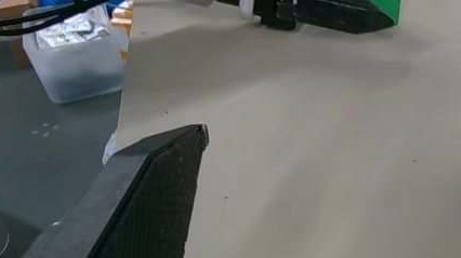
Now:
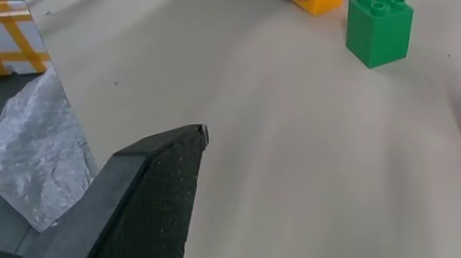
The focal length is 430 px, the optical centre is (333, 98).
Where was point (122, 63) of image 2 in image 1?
[182, 94]
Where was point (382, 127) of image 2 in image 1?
[424, 232]
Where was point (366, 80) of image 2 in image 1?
[425, 166]
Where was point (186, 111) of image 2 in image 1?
[218, 159]
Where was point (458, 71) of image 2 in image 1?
out of view
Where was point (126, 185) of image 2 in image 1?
on the gripper
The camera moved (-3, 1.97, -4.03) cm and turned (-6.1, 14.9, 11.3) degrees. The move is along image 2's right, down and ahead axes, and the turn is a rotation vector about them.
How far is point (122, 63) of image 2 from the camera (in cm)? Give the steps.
Match in image 1: (182, 94)
Lens distortion: small
With the camera's turn undone = (182, 94) rotated by (6.1, -14.9, -11.3) degrees = (38, 90)
Parallax in x = 38 - 122 = -84 px
Pixels from centre = 38 - 333 = -295 px
Depth = (focal length * move right - pixels from centre * move ahead) / parallax = (430 * (-3) - (-295) * (-4.03)) / (-84) = (-1290 - 1188.85) / (-84) = -2478.85 / (-84) = 29.5 cm
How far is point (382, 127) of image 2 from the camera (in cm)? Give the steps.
Match in image 1: (424, 232)
Lens distortion: small
With the camera's turn undone = (424, 232) rotated by (6.1, -14.9, -11.3) degrees = (329, 172)
Parallax in x = 329 - 382 = -53 px
Pixels from centre = 329 - 333 = -4 px
Depth = (focal length * move right - pixels from centre * move ahead) / parallax = (430 * (-3) - (-4) * (-4.03)) / (-53) = (-1290 - 16.12) / (-53) = -1306.12 / (-53) = 24.6 cm
